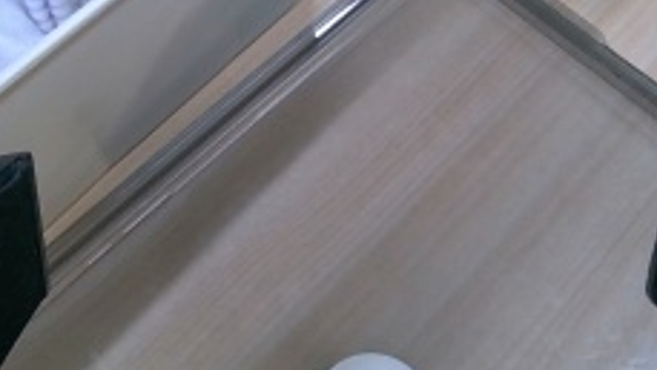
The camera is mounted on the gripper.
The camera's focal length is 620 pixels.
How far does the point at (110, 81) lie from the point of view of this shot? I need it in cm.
15.8cm.
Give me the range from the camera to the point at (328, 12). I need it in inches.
8.9in.
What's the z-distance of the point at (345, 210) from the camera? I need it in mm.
201mm.
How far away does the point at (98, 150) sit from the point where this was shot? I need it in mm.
182mm.
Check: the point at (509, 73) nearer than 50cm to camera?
Yep.
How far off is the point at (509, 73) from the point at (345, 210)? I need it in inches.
3.1in.
